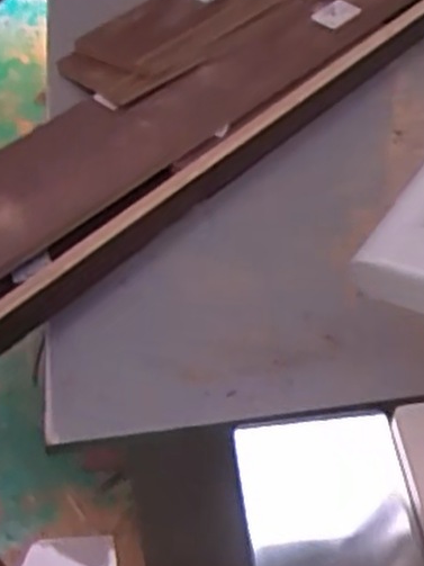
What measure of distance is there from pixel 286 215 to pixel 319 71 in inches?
8.62

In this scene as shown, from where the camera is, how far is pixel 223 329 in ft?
2.752

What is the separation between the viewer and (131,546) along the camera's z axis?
1602mm

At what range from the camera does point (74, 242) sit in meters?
0.864

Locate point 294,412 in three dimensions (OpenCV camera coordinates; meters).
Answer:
(0.073, 0.115, 0.762)

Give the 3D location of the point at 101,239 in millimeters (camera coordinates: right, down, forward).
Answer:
(-116, -46, 879)

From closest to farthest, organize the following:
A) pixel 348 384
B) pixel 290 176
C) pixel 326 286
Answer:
pixel 348 384, pixel 326 286, pixel 290 176

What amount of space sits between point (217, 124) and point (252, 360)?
1.021ft

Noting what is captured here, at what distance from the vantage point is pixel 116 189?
897 millimetres

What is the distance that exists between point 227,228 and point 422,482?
354mm

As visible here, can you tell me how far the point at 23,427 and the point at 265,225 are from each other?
103.7cm

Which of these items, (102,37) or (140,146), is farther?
(102,37)

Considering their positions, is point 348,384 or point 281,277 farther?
point 281,277

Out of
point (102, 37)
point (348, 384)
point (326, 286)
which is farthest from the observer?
point (102, 37)

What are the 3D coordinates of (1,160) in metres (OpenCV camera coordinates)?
(-0.241, -0.140, 0.951)

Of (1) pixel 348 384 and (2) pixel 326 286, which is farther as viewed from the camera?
(2) pixel 326 286

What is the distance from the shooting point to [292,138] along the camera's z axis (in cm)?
99.1

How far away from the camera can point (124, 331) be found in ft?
2.765

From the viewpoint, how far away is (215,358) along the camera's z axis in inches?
32.09

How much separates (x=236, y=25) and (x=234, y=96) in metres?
0.157

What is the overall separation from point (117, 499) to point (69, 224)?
0.915m

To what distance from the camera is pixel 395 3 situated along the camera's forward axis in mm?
1137

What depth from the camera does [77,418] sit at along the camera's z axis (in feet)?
2.525
